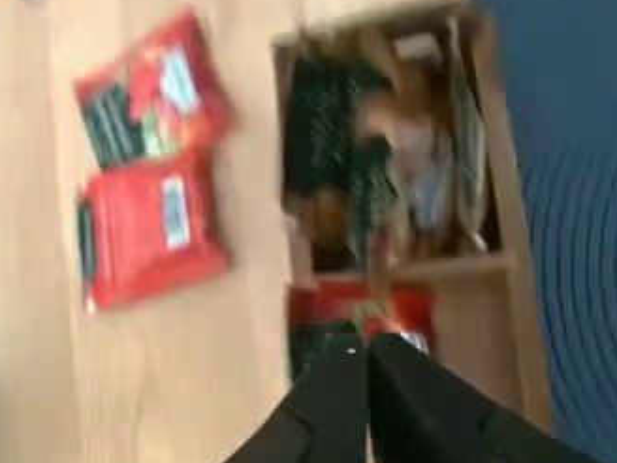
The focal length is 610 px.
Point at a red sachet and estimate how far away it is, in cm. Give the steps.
Position in the image: (147, 206)
Edge pixels: (133, 166), (162, 291)
Size in the image = sqrt((162 - 133)^2 + (291 - 166)^2) = 128 px
Actual size ≈ 6.0 cm
Distance from the camera = focal length * actual size / size in the image = 610 * 6.0 / 128 = 28.6 cm
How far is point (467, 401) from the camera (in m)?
0.07
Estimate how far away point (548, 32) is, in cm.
23.4
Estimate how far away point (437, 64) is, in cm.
20.8
